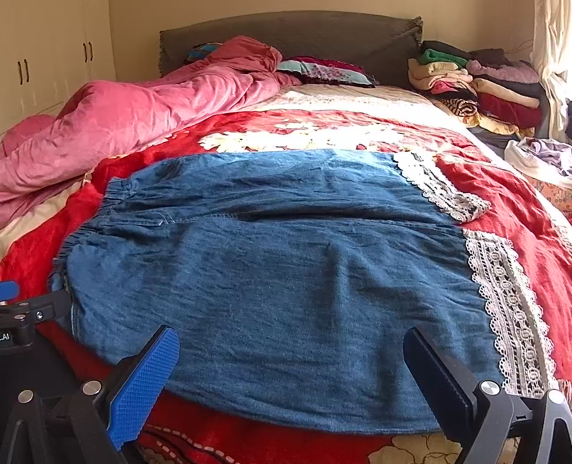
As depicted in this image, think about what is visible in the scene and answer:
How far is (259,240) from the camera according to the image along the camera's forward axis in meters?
0.264

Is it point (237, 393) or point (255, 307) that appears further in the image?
point (255, 307)

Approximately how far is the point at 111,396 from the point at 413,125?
80.4cm

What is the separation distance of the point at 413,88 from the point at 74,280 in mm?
2180

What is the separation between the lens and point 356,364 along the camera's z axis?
0.554ft

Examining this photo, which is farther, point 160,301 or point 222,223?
point 222,223

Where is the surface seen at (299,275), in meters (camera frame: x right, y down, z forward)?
(0.011, 0.037, 0.230)

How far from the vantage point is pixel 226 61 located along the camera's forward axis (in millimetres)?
1302

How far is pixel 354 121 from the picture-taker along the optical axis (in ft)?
2.190

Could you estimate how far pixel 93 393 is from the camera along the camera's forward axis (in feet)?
0.183

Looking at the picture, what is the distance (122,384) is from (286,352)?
131 mm

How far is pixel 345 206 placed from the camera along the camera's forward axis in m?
0.294

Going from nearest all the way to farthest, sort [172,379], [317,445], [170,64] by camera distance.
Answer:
[317,445], [172,379], [170,64]

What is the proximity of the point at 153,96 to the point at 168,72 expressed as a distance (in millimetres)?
1928

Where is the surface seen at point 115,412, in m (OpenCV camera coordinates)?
(-0.049, 0.050, 0.055)

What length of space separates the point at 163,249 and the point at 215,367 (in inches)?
5.43

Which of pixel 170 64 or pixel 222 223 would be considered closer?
pixel 222 223

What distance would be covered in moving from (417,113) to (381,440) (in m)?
1.026

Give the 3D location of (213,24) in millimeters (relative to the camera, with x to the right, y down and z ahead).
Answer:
(-609, -1761, 1791)

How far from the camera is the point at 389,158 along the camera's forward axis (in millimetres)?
443

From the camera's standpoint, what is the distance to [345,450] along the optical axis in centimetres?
13.9

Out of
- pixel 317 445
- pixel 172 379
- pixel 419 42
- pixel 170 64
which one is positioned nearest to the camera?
pixel 317 445

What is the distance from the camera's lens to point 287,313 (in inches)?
8.06
